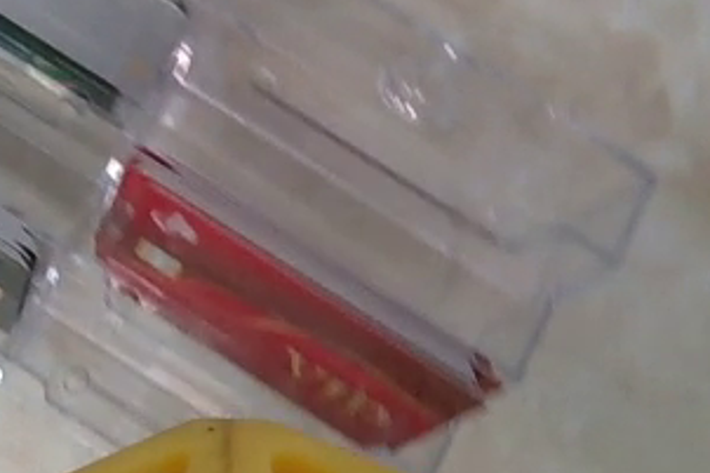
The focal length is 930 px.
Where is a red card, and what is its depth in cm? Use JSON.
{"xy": [168, 248], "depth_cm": 20.9}
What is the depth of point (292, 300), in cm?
20.1
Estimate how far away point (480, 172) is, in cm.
29.6
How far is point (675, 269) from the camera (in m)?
0.30
